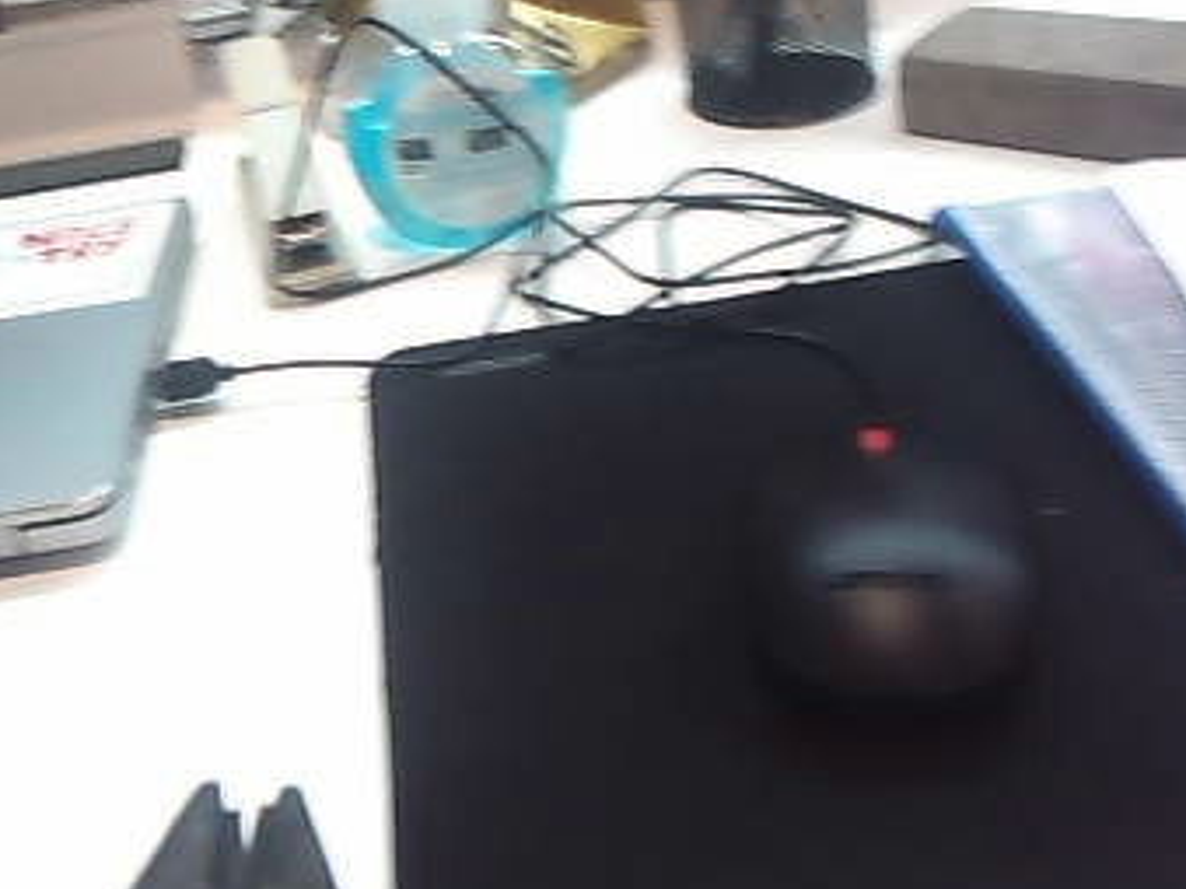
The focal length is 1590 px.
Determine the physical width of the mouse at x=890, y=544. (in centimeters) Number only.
6
